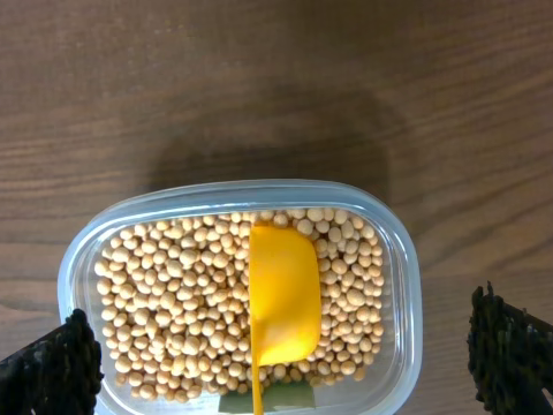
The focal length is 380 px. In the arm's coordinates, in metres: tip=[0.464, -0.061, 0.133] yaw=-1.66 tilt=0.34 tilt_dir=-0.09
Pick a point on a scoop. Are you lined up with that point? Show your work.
Scoop: pixel (283, 269)
Going straight down, the gripper lands at: (272, 271)
Offset right in the image: about 0.005 m
Offset up in the image: about 0.000 m
Image right, in the arm's axes = (cos(yaw), sin(yaw)) = (cos(-1.66), sin(-1.66)) = (-0.089, -0.996)
Image up, in the arm's axes = (-sin(yaw), cos(yaw)) = (0.996, -0.089)
Move = offset right * image right + offset up * image up = 0.005 * (-0.089, -0.996) + 0.000 * (0.996, -0.089) = (0.000, -0.005) m
Goal = tip + move = (0.464, -0.061) + (0.000, -0.005) = (0.464, -0.066) m
Distance to move = sqrt(0.000^2 + (-0.005)^2) = 0.005 m
Lined up (within 0.02 m)? 0.005 < 0.02, so yes
